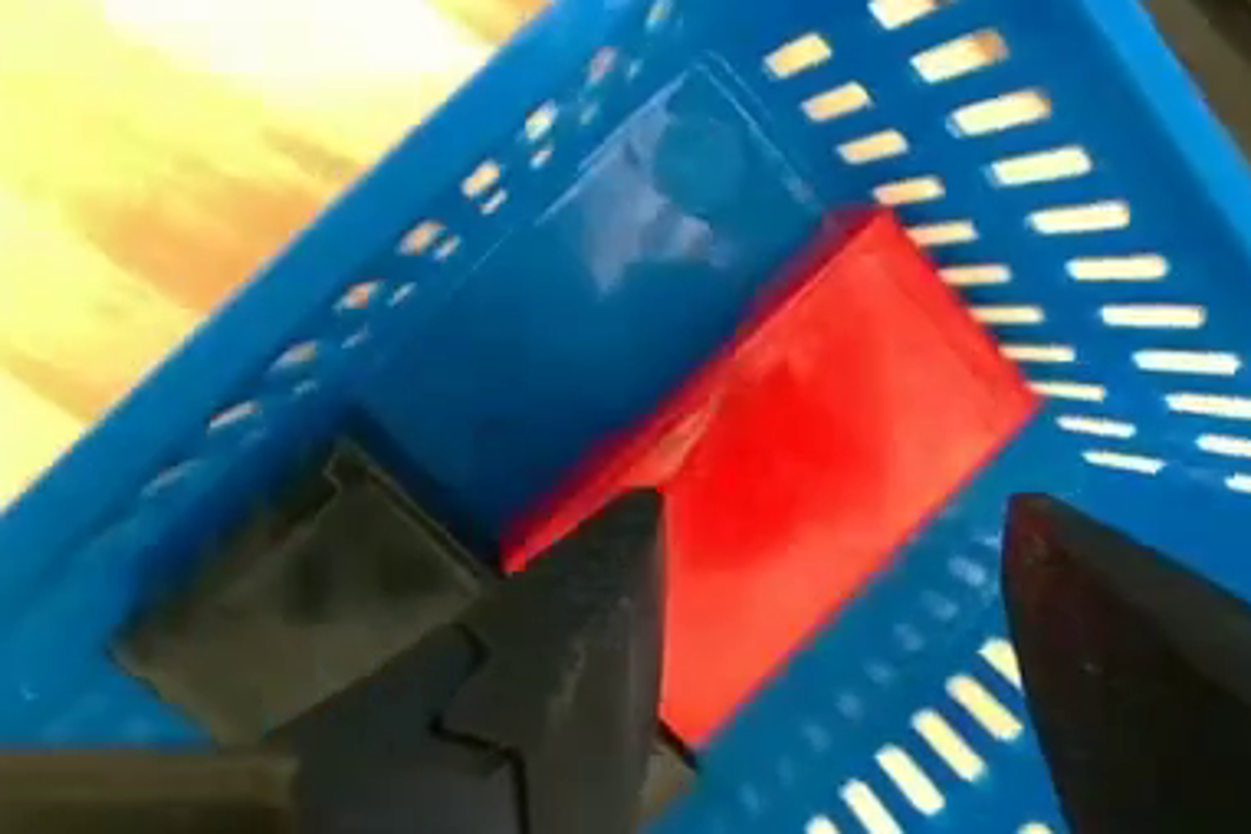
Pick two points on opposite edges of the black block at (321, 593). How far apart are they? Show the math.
Real span ~ 3.5 cm
Edges: (186, 711), (421, 507)
Apparent span = sqrt((421 - 186)**2 + (711 - 507)**2) = 311 px
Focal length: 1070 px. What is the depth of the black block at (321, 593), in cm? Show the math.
Depth = focal length * real span / apparent span = 1070 * 3.5 / 311 = 12.0 cm
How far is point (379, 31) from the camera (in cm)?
12.7
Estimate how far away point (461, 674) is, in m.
0.068
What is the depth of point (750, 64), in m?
0.130
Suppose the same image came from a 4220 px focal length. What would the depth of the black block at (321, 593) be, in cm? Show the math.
Depth = focal length * real span / apparent span = 4220 * 3.5 / 311 = 47.5 cm
